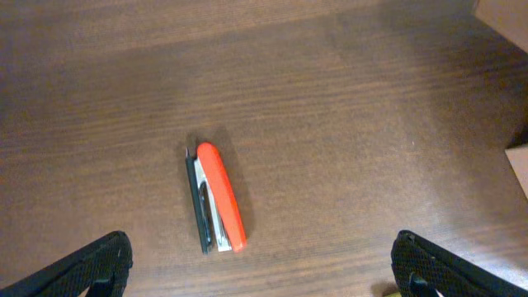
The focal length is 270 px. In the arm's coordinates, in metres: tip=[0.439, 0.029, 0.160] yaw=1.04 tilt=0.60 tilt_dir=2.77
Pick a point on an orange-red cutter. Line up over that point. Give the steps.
Orange-red cutter: at (211, 190)
Where the gripper would land: (282, 206)
Offset right in the picture ≈ -0.065 m
Offset up in the picture ≈ 0.016 m
Picture right, in the arm's axes = (cos(yaw), sin(yaw)) = (cos(1.04), sin(1.04)) = (0.506, 0.862)
Picture up, in the arm's axes = (-sin(yaw), cos(yaw)) = (-0.862, 0.506)
Move = offset right · picture right + offset up · picture up = -0.065 · (0.506, 0.862) + 0.016 · (-0.862, 0.506) = (-0.047, -0.048) m
New position = tip + move = (0.439, 0.029) + (-0.047, -0.048) = (0.392, -0.019) m
Distance to move = √((-0.047)² + (-0.048)²) = 0.067 m
Lined up to begin with (within 0.02 m)? 0.067 ≥ 0.02, so no
